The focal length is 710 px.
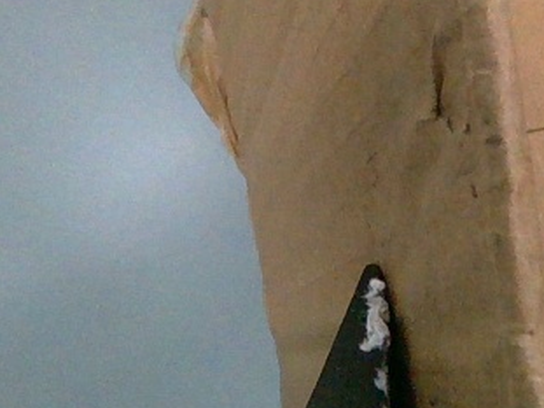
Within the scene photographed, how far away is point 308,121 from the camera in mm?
114

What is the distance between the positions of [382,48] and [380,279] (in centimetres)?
2.8

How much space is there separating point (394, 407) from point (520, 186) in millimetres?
35

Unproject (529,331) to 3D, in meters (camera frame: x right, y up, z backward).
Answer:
(0.023, -0.011, -0.062)

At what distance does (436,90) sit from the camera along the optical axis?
7.1cm

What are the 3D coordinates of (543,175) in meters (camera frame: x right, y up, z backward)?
(0.102, 0.010, -0.258)

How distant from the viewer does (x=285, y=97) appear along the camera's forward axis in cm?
12.8

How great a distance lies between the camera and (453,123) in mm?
69

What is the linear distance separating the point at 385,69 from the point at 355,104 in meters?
0.014

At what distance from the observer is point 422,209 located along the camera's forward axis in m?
0.079

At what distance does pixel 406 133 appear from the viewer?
0.082 m

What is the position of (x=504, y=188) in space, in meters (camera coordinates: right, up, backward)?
(0.021, 0.001, -0.062)

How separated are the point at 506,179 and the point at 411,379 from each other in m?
0.030

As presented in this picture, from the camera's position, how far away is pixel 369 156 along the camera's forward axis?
9.7 centimetres

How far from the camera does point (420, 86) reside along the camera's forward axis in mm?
75

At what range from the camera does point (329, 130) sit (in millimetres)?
102
